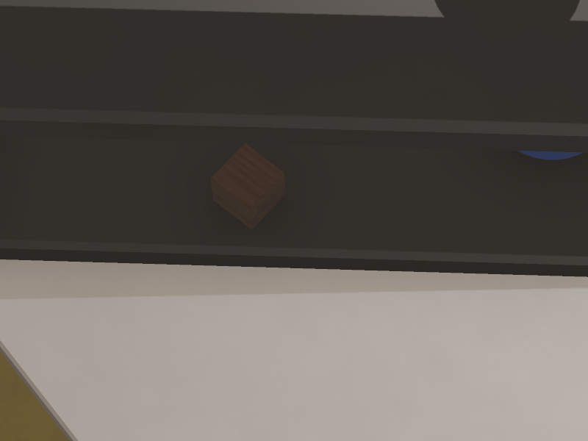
camera depth of the block near (248,186) (inches): 32.0
camera range to point (431,150) (inches): 33.6
depth separation point (545,6) to point (471,216) (inches): 4.6
point (65,345) depth from viewpoint (inches): 32.4
depth order point (227,231) vs point (276,54) - farther: point (227,231)
point (27,156) to the block near (248,186) straight line (inches): 5.3
point (27,156) observed depth (inches): 33.6
